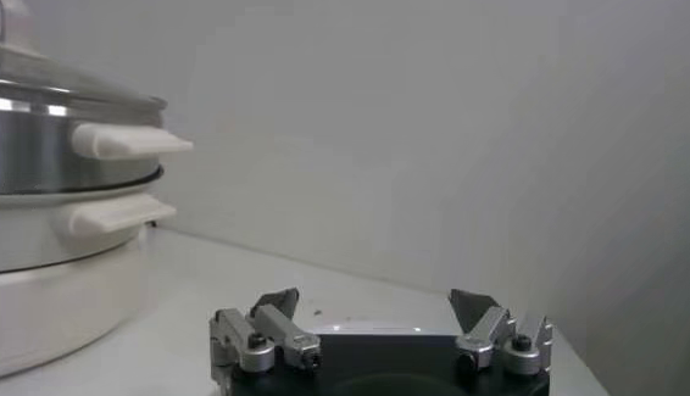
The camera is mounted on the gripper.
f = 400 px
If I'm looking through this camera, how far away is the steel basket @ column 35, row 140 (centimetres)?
27.3 cm.
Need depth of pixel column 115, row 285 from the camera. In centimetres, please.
36.7 cm.
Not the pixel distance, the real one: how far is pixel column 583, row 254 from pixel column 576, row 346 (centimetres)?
15.4 cm.
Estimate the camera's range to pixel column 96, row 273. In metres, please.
0.341 m.
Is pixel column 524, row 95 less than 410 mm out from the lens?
No.
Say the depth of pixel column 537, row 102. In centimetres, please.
55.8 cm.
